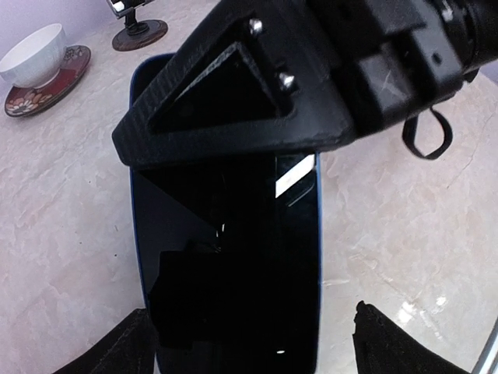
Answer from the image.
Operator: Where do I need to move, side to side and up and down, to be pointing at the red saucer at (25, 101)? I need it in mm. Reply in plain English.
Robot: In its own frame, the gripper should go toward the red saucer by 334 millimetres to the left and 70 millimetres up.
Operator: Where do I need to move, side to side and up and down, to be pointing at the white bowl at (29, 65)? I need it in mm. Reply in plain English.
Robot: In its own frame, the gripper should go toward the white bowl by 288 millimetres to the left and 118 millimetres up.
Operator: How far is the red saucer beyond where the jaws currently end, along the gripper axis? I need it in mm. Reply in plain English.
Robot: Depth-wise, along the approach, the red saucer lies in front of the fingers by 264 millimetres.
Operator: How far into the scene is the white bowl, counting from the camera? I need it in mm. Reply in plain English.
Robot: The white bowl lies at roughly 254 millimetres from the camera.
